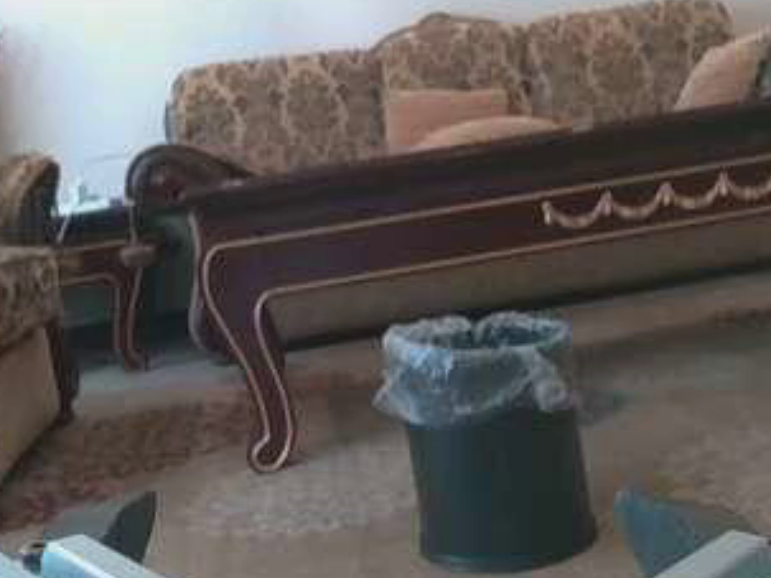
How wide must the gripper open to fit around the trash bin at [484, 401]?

About 20.3 centimetres

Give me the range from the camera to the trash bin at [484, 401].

About 114.8 centimetres

